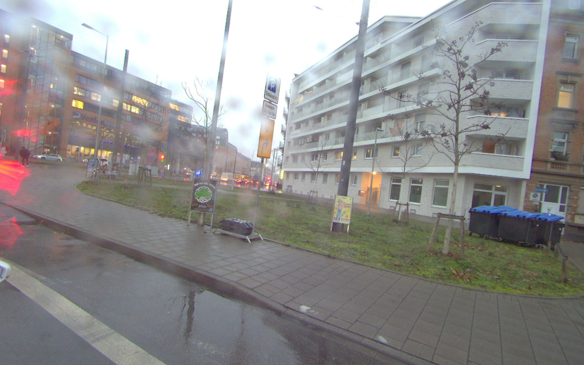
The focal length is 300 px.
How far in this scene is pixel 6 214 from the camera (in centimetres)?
741

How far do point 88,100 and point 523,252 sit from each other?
96.5 m

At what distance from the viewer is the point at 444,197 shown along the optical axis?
91.5 feet

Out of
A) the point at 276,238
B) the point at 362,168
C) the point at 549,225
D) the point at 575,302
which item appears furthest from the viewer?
the point at 362,168

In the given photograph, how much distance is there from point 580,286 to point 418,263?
11.0 feet

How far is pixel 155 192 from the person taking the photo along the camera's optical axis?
16285mm

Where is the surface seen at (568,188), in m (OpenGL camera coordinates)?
(21.04, -0.48, -22.78)

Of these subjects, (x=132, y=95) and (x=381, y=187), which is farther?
(x=381, y=187)

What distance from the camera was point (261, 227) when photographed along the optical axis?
30.6 feet

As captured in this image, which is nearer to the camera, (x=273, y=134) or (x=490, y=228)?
(x=273, y=134)

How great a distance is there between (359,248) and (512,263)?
424 centimetres

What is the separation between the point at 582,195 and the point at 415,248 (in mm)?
23317

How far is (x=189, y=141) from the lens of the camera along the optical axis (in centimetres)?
4259

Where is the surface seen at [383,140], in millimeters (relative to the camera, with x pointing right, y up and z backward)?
(9764, 4359, -32230)

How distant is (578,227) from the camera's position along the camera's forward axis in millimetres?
22488

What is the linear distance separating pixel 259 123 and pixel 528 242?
12453 mm

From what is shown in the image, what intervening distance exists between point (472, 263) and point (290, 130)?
175 feet

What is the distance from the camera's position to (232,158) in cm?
701

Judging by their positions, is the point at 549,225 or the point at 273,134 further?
the point at 549,225

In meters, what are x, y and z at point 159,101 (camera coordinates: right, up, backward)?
(-7.21, 4.22, -16.57)

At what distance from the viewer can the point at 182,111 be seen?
1237 centimetres

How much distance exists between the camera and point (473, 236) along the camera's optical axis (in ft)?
46.7

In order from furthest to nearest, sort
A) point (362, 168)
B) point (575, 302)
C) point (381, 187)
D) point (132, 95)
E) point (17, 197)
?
point (362, 168) → point (381, 187) → point (132, 95) → point (17, 197) → point (575, 302)
